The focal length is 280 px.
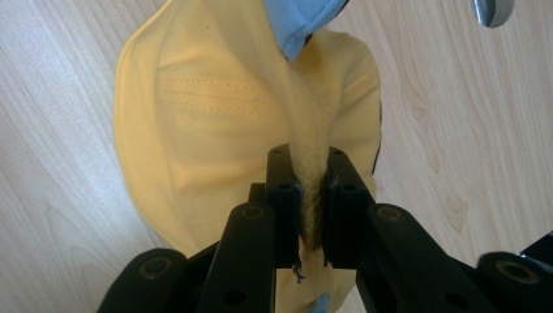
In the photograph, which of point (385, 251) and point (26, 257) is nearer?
point (385, 251)

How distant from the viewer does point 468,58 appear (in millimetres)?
253

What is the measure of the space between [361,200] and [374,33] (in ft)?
0.64

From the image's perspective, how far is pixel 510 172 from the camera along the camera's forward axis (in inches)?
11.12

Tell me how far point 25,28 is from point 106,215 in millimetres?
124

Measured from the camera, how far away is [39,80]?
0.17m

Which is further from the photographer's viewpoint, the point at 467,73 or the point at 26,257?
the point at 467,73

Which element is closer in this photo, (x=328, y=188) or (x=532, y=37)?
(x=328, y=188)

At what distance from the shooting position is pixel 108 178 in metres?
0.19

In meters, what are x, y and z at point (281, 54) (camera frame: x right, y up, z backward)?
(0.002, 0.031, -0.087)

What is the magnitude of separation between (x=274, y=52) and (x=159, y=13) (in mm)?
133

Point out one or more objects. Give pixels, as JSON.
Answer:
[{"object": "yellow hat", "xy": [215, 110]}]

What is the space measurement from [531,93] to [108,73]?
1.219 feet

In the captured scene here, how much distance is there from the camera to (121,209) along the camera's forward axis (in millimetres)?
194

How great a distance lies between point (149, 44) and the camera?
177 mm

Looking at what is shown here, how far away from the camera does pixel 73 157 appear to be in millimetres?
183

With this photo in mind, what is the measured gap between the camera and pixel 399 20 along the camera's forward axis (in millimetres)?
232

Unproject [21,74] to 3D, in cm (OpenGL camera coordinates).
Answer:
(-15.4, 4.9, -17.1)
